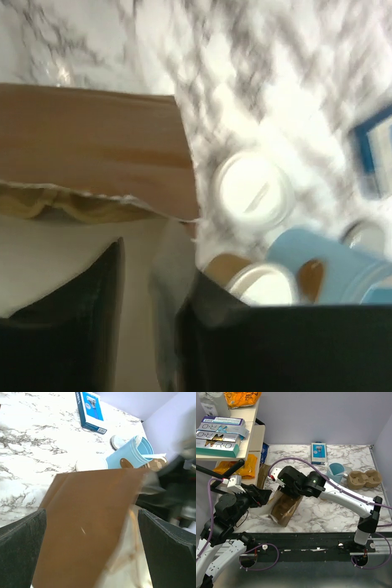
Along the approach direction, how far is the round white lid near 254,189 past the fingertips, in centimetres? 19.3
The light-blue mug near 325,261 within 70 cm of the fingers' ends? Write 1 for yes and 0 for no. 1
Is the gripper currently to the right of the round white lid near 254,189, so that it must move left? Write 1 for yes and 0 for no. 0
